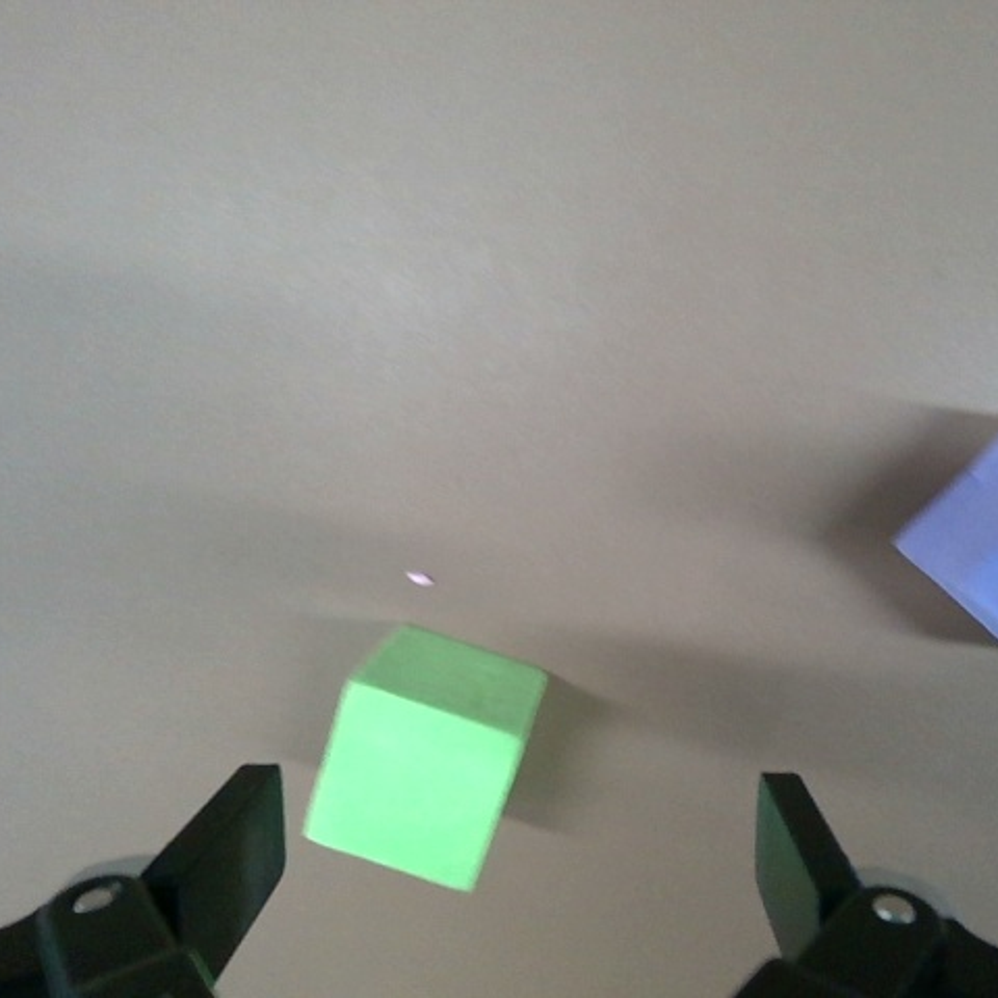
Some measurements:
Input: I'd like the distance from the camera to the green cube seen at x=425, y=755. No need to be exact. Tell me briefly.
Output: From the lens, the green cube seen at x=425, y=755 is about 25cm away.
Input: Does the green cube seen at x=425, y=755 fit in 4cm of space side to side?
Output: no
